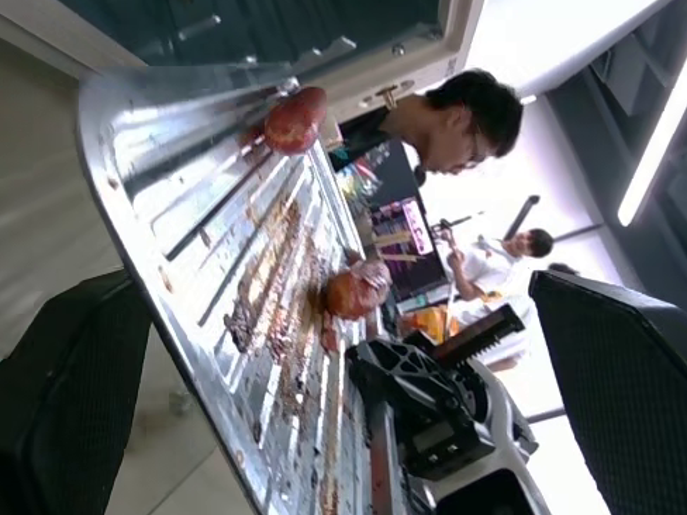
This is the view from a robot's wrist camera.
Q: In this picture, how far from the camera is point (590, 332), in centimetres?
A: 8.5 cm
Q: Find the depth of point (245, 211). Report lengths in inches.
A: 6.0 in
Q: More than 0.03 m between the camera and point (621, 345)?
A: yep
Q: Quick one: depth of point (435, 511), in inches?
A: 9.5 in
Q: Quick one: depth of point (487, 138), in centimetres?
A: 98.2 cm
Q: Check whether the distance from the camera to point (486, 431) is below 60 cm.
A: yep
